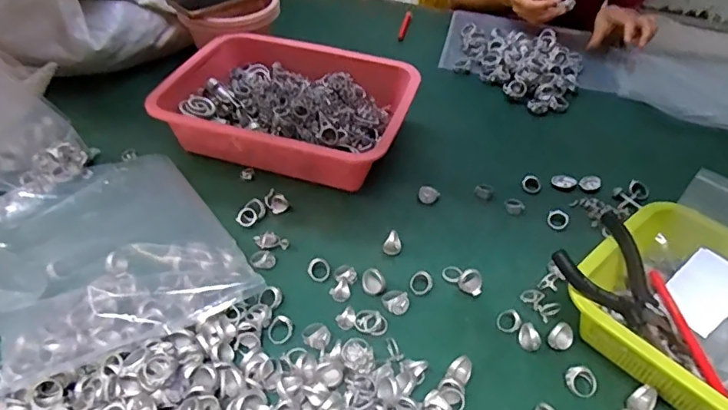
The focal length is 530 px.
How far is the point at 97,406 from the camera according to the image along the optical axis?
0.420 m

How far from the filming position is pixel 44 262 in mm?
546

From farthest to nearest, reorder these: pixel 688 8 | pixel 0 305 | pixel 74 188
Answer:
pixel 688 8, pixel 74 188, pixel 0 305

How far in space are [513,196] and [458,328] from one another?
210 millimetres

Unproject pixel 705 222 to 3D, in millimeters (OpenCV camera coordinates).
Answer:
(335, 17, 517)

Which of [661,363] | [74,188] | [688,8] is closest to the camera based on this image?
[661,363]

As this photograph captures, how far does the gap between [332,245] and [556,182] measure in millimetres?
298

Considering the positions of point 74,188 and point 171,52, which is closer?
point 74,188

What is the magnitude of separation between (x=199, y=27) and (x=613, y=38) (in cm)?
67.4

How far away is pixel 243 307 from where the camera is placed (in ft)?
1.671

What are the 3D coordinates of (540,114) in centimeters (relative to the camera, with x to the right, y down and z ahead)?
(25.9, -13.2, 77.4)

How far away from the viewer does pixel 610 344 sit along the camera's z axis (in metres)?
0.473

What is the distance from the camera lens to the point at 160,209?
1.986 ft

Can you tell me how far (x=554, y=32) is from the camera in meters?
0.896

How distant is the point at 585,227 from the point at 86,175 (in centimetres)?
59.3

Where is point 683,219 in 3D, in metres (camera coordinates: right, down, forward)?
(0.319, 0.014, 0.527)

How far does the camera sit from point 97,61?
30.30 inches

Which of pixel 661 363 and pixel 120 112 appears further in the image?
pixel 120 112

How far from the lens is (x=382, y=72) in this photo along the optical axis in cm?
71.7

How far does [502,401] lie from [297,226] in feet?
0.933

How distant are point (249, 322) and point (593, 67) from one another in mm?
702

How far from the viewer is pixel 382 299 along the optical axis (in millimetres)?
526

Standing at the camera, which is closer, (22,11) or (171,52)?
(22,11)
